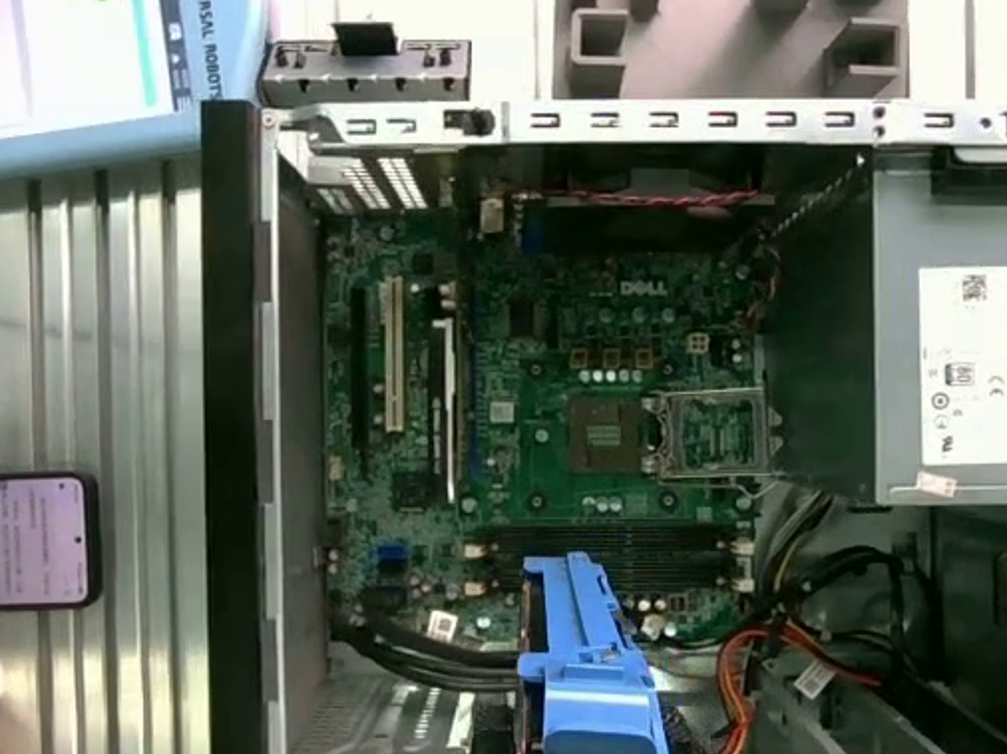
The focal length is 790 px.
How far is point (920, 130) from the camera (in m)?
0.292
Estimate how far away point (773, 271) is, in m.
0.433
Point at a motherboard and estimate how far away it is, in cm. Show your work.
Position in the image: (528, 400)
Edges: (327, 428), (769, 428)
Size in pixels = 769 - 327 = 442 px
Physical size: about 24.6 cm
Distance = focal length * physical size / size in pixels = 790 * 24.6 / 442 = 44.0 cm
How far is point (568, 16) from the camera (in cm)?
44.8
